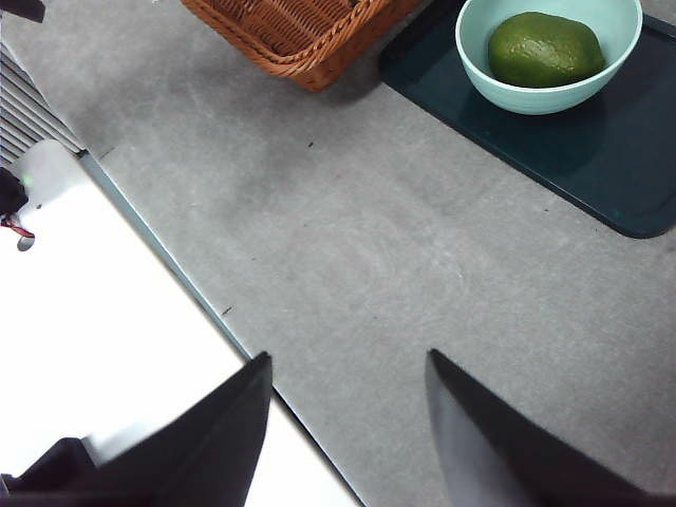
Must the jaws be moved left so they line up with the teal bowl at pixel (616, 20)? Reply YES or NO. NO
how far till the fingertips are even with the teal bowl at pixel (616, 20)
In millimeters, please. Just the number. 258
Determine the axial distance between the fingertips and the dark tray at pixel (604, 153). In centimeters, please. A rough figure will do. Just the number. 24
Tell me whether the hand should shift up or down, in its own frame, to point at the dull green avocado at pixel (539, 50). up
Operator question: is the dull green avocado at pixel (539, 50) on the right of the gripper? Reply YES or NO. YES
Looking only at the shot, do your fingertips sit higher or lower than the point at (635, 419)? higher
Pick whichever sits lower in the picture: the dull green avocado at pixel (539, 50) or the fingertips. the fingertips
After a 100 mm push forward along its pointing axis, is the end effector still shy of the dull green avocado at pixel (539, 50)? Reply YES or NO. YES
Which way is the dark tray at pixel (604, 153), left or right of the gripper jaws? right
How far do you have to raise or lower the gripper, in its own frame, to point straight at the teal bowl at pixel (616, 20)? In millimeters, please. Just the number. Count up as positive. 102
